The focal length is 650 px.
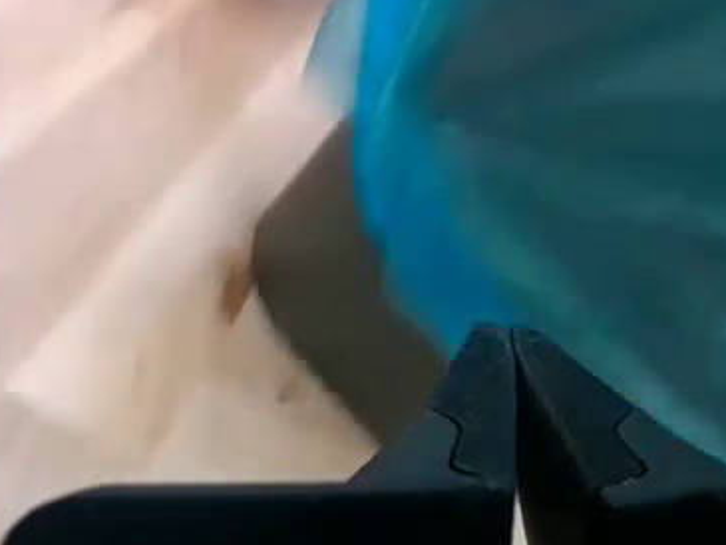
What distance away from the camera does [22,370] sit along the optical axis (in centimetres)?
19.5

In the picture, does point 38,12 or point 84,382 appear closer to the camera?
point 84,382

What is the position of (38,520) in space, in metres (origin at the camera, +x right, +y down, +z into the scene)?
(-0.017, 0.013, 0.037)

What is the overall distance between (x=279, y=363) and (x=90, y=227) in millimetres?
78

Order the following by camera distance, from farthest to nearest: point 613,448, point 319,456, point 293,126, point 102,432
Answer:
point 293,126 → point 319,456 → point 102,432 → point 613,448

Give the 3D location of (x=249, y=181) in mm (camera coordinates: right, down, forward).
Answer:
(-45, -37, 269)

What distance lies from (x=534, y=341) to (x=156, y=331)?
0.512ft

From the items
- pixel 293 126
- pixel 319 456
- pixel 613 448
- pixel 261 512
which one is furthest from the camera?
pixel 293 126

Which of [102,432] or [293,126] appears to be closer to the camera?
[102,432]

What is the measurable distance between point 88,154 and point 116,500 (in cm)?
21.7

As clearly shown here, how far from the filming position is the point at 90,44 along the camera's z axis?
0.818 ft

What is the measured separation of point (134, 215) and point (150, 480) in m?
0.088

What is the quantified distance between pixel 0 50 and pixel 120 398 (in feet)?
0.402

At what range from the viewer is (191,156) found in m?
0.256

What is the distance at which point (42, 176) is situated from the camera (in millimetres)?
219

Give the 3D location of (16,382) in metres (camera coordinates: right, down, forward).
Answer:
(-0.094, 0.030, 0.192)

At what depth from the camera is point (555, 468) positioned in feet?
0.230

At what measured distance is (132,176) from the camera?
0.238 metres

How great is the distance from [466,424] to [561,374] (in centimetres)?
1.9

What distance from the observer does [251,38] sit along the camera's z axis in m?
0.301

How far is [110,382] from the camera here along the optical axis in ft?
0.679

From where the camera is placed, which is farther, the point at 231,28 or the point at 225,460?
the point at 231,28

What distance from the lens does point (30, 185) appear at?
0.216 metres
